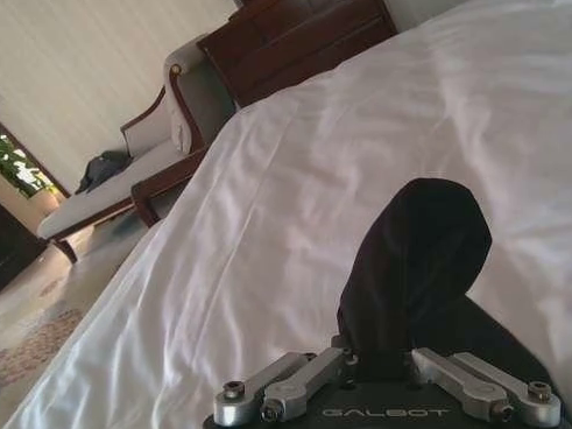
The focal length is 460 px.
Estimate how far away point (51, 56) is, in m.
3.476
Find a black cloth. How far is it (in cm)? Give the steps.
Pixel: (111, 162)
Edge pixels: (80, 182), (126, 152)
Apparent size = √((126 - 80)² + (182 - 152)²) = 55 px
Physical size ≈ 44.4 cm
Depth = focal length × physical size / apparent size = 460 × 44.4 / 55 = 371.3 cm
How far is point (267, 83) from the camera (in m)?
3.018
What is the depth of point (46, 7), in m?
3.281
